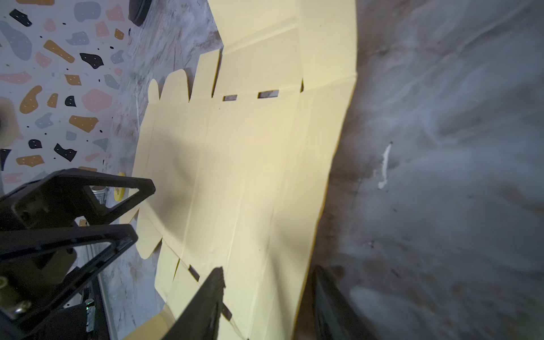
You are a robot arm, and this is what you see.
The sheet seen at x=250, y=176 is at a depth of 12.9 centimeters.
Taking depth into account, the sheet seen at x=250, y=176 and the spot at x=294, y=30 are 9.1 centimeters apart.
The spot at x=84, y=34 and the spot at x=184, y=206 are 57.9 centimeters apart.
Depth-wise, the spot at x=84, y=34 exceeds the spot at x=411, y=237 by 39.3 centimeters.
